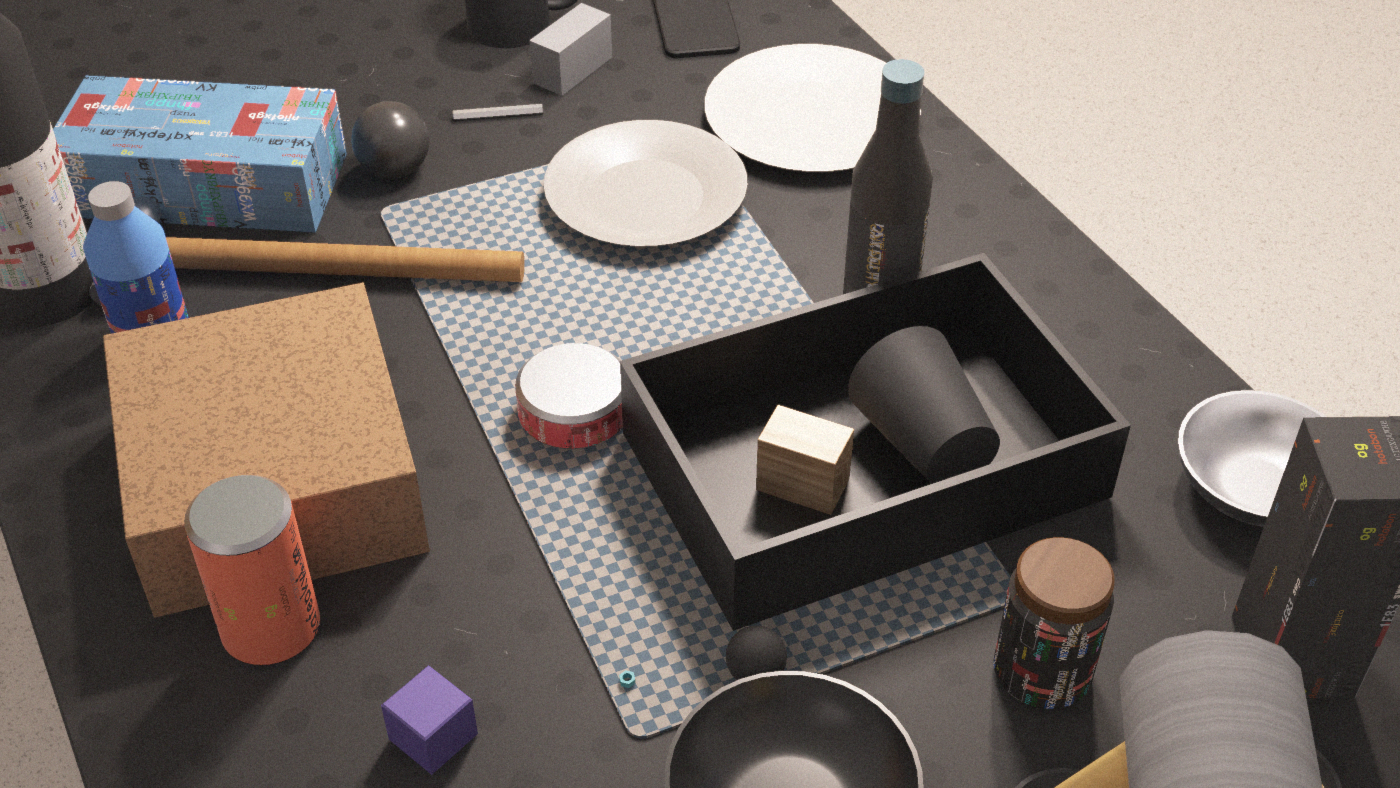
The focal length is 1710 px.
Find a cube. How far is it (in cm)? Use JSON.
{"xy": [430, 719], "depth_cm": 105.1}
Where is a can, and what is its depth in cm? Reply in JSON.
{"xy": [253, 568], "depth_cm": 105.6}
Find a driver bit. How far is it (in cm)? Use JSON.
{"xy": [498, 112], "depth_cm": 155.4}
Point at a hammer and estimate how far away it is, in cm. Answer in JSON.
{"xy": [336, 258], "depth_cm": 138.2}
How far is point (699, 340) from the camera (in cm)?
123.7
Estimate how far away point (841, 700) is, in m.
1.08
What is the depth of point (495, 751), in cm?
108.1
